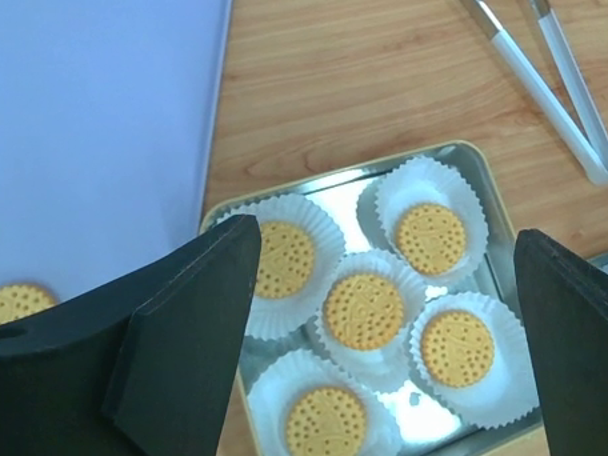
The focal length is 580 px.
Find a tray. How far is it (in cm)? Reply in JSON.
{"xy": [22, 56], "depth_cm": 36.3}
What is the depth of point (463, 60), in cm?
45.2
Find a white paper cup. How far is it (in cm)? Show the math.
Position in the image: (496, 400)
Edges: (457, 293), (485, 427)
Size in the image = √((485 - 457)² + (427 - 293)²) = 137 px
True size ≈ 8.5 cm
Distance from the camera = focal length × true size / size in the image = 580 × 8.5 / 137 = 36.0 cm
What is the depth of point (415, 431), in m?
0.360
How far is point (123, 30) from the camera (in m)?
0.384
